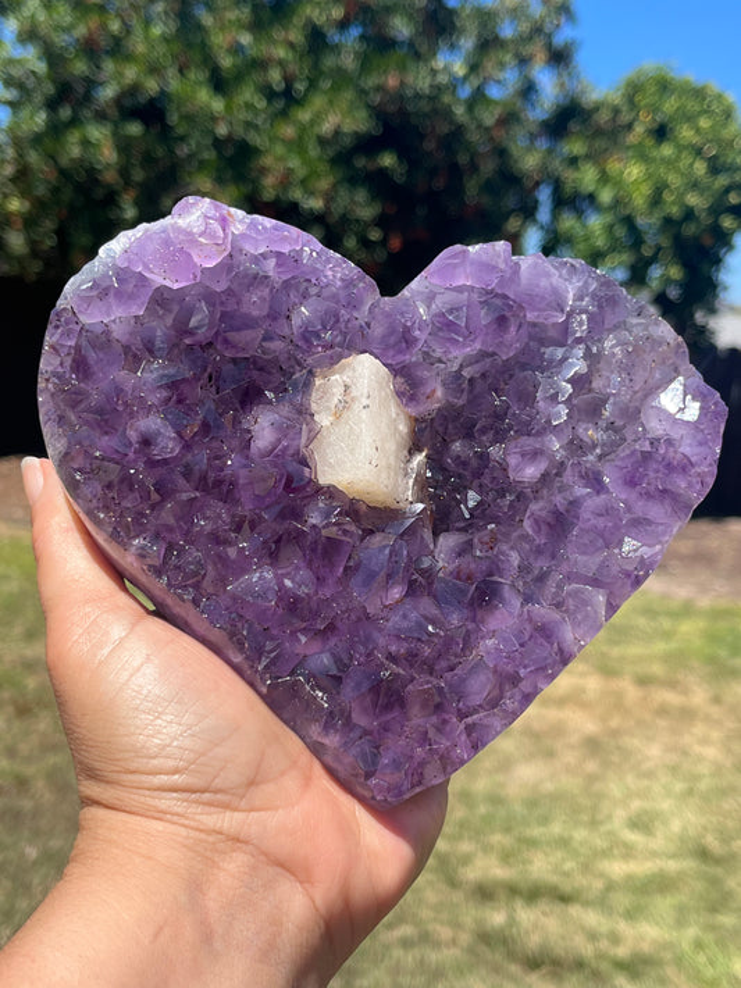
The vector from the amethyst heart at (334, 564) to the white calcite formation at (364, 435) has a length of 0.029 meters.
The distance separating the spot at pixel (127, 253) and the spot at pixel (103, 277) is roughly 0.007 meters.
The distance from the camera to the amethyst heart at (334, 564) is 0.299 meters.
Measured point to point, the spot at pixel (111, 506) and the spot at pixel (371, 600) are 0.061 meters apart.
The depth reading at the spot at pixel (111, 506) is 0.305 meters.
